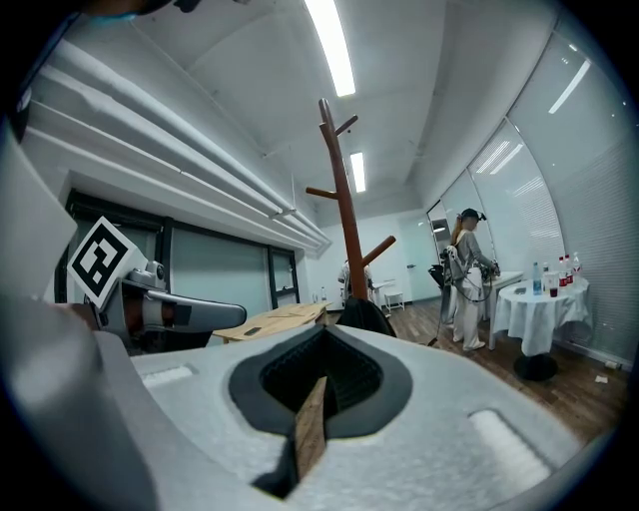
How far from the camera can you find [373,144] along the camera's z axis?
8.337 ft

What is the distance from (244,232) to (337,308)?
3.229 meters

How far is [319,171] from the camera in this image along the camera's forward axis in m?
3.101

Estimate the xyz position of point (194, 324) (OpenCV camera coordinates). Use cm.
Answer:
(-11.8, 6.7, 10.7)

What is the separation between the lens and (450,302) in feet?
4.795

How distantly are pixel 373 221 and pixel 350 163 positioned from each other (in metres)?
1.804

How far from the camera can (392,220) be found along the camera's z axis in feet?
13.035

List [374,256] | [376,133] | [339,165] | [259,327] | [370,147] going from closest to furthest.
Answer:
[374,256], [339,165], [259,327], [376,133], [370,147]

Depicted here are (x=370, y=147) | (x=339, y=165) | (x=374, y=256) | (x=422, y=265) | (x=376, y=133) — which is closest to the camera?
(x=374, y=256)

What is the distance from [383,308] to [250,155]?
4.368 meters

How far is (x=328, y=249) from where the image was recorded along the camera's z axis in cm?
443.5

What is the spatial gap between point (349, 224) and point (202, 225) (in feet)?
5.940

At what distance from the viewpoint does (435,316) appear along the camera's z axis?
244.5cm

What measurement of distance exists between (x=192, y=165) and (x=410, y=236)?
175.33 inches

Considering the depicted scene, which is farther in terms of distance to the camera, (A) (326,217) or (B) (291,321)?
(A) (326,217)

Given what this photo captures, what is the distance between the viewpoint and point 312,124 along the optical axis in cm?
191.5

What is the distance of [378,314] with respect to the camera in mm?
237

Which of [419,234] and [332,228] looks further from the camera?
[332,228]

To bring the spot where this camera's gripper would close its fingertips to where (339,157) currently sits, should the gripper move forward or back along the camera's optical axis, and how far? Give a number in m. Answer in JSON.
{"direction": "forward", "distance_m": 0.263}

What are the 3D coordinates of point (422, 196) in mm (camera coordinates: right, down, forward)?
(2752, -1536, 3543)

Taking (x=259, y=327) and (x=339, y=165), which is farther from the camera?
(x=259, y=327)

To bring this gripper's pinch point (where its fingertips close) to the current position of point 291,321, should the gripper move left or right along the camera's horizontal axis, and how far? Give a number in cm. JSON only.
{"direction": "left", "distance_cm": 28.4}

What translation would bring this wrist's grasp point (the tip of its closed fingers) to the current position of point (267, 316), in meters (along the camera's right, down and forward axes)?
(-0.636, 0.705, 1.534)

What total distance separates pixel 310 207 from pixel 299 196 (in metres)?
0.690

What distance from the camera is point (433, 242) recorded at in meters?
3.470

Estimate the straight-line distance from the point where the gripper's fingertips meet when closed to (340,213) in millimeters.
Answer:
297

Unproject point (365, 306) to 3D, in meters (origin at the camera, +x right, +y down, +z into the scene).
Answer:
(0.074, 0.092, 0.241)
